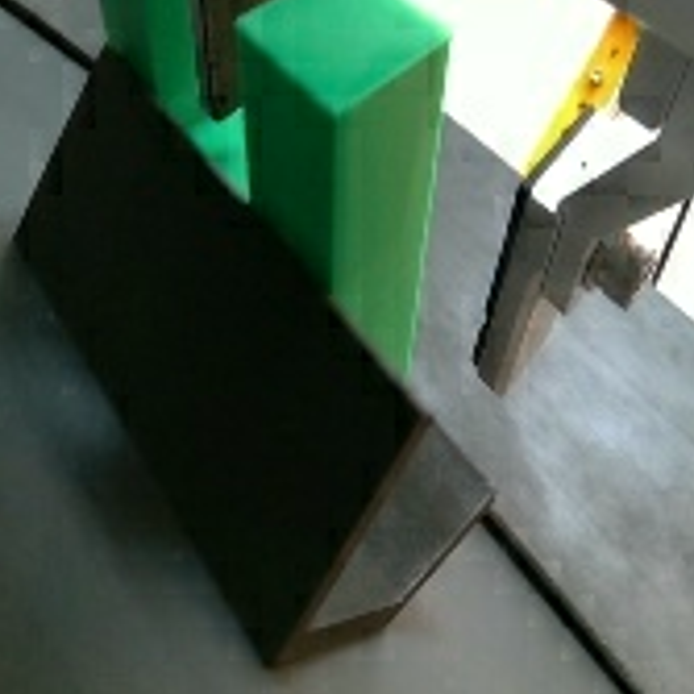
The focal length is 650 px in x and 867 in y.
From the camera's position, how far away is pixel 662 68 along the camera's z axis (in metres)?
0.09

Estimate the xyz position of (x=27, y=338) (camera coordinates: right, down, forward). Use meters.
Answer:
(-0.074, -0.001, 0.146)

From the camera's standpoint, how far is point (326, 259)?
13.1 cm

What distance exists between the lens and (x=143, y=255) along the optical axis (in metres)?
0.15

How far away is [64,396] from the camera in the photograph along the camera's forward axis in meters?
0.14

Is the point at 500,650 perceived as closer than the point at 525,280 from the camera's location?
No

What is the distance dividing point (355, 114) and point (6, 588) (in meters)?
0.08

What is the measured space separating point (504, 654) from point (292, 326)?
0.14 m

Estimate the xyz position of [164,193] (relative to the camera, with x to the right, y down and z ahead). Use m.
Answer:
(-0.044, -0.028, 0.153)

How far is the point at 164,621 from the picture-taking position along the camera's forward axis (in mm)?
114

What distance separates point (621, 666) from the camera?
307mm

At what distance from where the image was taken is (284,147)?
12.4 centimetres

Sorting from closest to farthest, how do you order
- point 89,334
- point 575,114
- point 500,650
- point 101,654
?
1. point 101,654
2. point 89,334
3. point 500,650
4. point 575,114

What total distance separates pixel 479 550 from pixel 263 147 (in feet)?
0.72

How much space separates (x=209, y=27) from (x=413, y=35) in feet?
0.17

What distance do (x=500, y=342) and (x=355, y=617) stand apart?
0.06 meters

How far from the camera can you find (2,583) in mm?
93

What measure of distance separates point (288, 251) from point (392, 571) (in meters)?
0.08

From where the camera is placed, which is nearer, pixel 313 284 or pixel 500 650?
pixel 313 284

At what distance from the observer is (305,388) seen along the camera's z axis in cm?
13.0

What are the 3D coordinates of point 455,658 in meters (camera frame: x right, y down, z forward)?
(0.032, 0.069, 0.195)

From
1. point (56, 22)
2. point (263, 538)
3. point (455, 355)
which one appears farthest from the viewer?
point (56, 22)
